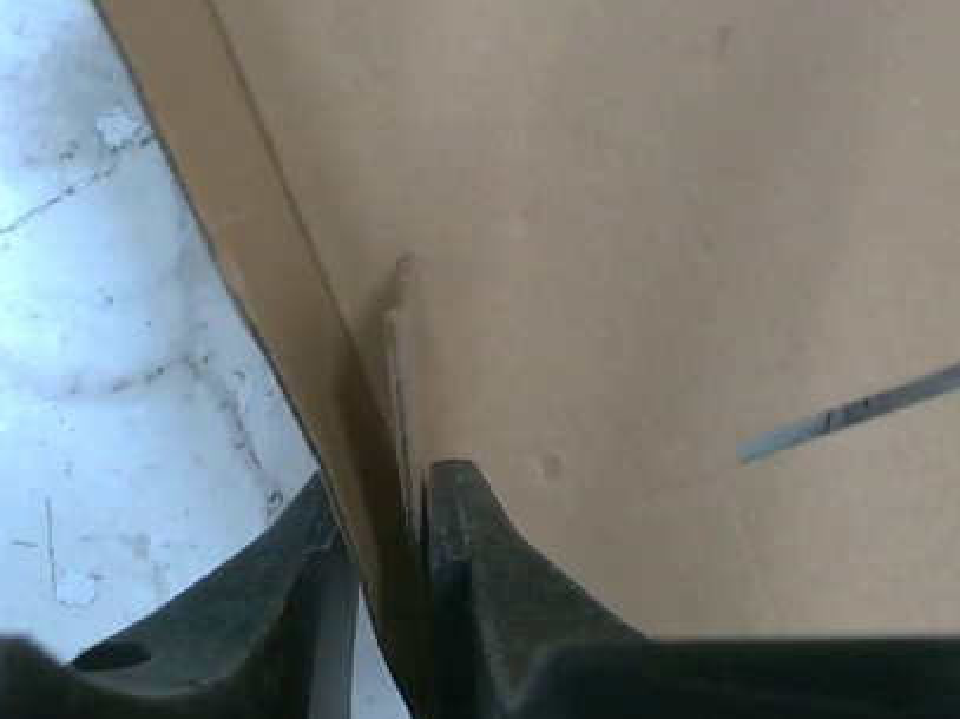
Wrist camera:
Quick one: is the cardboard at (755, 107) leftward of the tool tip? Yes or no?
no

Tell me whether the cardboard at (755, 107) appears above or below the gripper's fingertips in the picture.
above

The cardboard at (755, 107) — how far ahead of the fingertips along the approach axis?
5.5 cm

